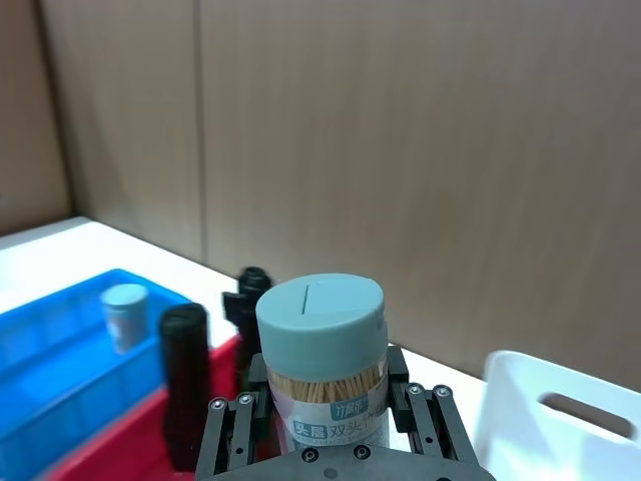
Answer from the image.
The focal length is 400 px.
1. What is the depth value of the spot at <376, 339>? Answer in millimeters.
129 millimeters
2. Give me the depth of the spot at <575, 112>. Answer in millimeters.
380 millimeters
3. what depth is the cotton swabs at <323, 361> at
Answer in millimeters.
121 millimeters
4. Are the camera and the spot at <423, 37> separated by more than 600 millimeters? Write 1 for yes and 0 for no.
0
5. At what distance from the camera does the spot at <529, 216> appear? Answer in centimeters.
43.2 centimeters
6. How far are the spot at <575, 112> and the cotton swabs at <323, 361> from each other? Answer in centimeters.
39.4 centimeters
